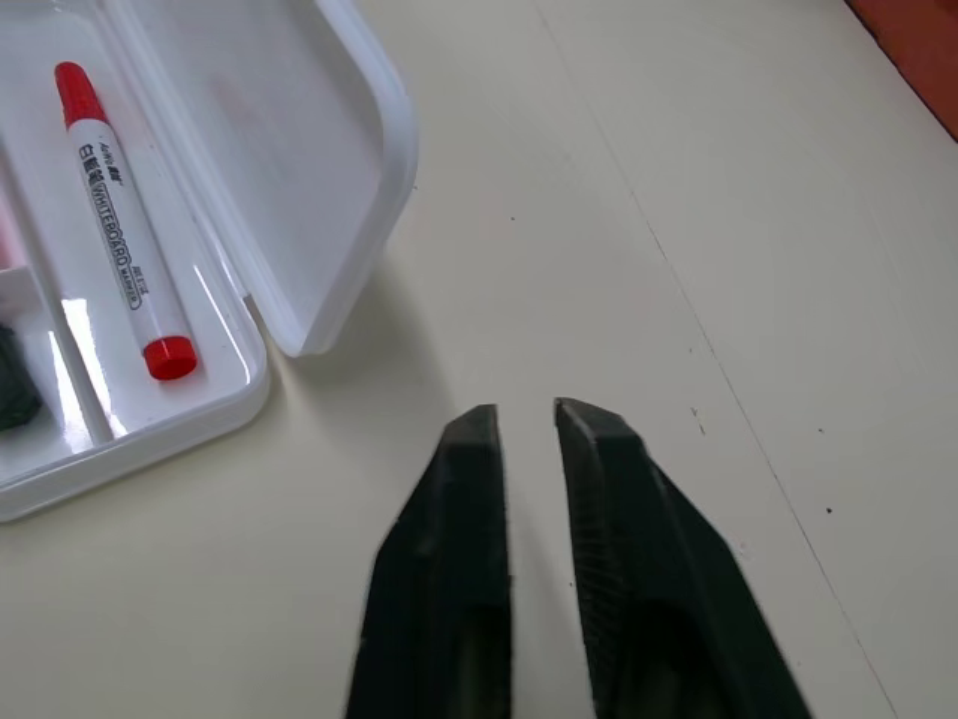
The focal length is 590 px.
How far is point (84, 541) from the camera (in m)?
0.145
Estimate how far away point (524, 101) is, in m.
0.278
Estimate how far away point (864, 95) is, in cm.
38.8
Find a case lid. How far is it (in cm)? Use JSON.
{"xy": [301, 90], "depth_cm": 13.7}
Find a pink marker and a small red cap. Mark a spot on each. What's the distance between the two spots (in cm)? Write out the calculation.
Pink marker: pixel (154, 310), depth: about 17.1 cm
Small red cap: pixel (171, 358), depth: about 16.5 cm
Gap in the image plane: about 1.6 cm
Depth gap = 17.1 - 16.5 = 0.6 cm
Straight-line distance = sqrt(gap in the image plane^2 + depth gap^2) = sqrt(1.6^2 + 0.6^2) = 1.7 cm
